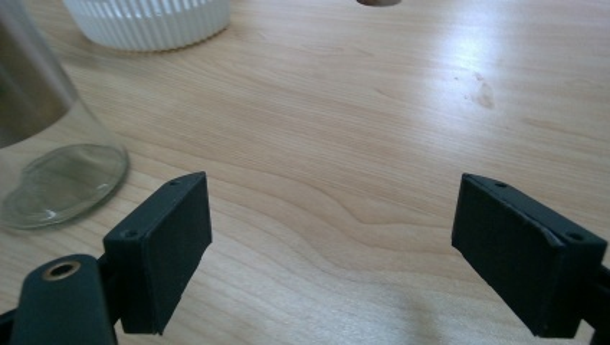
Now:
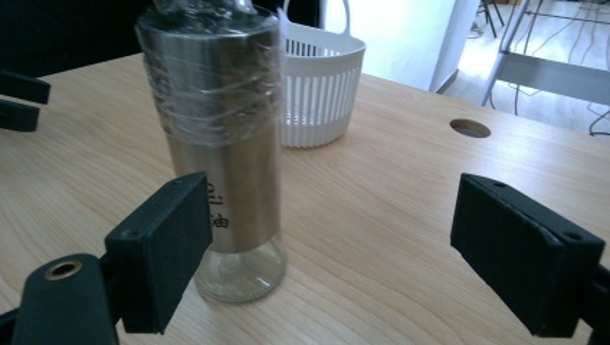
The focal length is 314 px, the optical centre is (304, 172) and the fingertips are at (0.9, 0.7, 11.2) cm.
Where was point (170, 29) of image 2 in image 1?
out of view
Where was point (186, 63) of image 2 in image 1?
out of view
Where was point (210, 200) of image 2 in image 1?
out of view
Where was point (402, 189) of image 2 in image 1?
[290, 68]
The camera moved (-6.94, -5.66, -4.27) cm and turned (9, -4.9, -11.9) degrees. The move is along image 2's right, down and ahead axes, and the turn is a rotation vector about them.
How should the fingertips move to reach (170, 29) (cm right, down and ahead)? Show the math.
Match in image 1: out of view, so can't triangulate
Depth by eye ≈ 10.7 cm
Right of the camera = (x − centre x) × depth ÷ focal length = (170 − 304) × 10.7 ÷ 314 = -4.6 cm
Down from the camera = (y − centre y) × depth ÷ focal length = (29 − 172) × 10.7 ÷ 314 = -4.9 cm
From the fingertips = (right, down, depth) − fingertips = (-4.6, -4.9, 10.7) − (0.9, 0.7, 11.2) = (-5.5, -5.6, -0.5) cm
Between the fingers? no
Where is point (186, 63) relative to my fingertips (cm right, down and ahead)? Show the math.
Match in image 1: out of view, so can't triangulate
Depth by eye ≈ 10.8 cm
Right of the camera = (x − centre x) × depth ÷ focal length = (186 − 304) × 10.8 ÷ 314 = -4.1 cm
Down from the camera = (y − centre y) × depth ÷ focal length = (63 − 172) × 10.8 ÷ 314 = -3.7 cm
From the fingertips = (right, down, depth) − fingertips = (-4.1, -3.7, 10.8) − (0.9, 0.7, 11.2) = (-5.0, -4.4, -0.4) cm
Between the fingers? no
